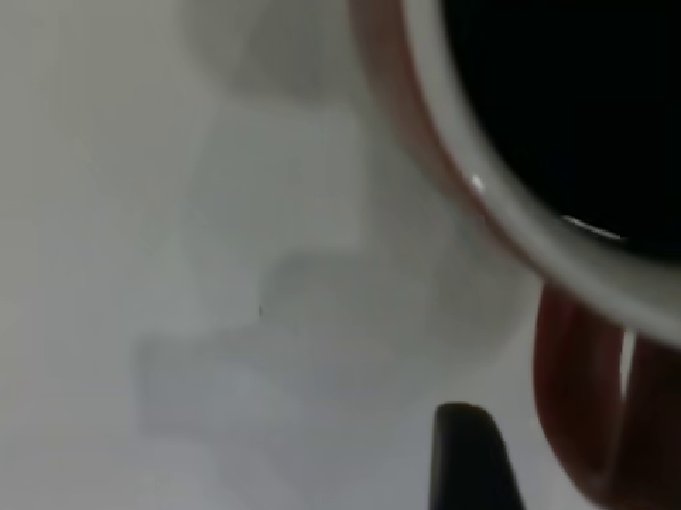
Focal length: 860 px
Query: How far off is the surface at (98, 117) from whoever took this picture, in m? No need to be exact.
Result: Close to 0.19 meters.
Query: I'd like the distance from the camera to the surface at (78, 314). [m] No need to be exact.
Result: The depth is 0.20 meters.
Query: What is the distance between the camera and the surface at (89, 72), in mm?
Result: I'd say 186 millimeters.
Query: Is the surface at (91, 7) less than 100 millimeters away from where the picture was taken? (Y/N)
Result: N
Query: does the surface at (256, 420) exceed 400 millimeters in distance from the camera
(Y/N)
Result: N
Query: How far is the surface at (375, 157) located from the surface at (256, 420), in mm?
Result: approx 69 millimeters
